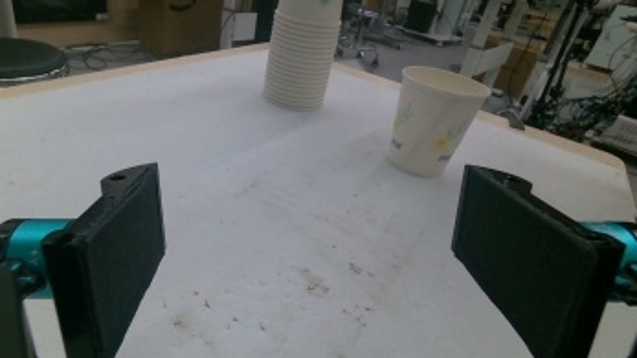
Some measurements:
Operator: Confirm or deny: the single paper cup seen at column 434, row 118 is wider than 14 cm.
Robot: No
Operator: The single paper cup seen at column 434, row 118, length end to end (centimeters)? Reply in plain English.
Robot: 9.9 cm, roughly.
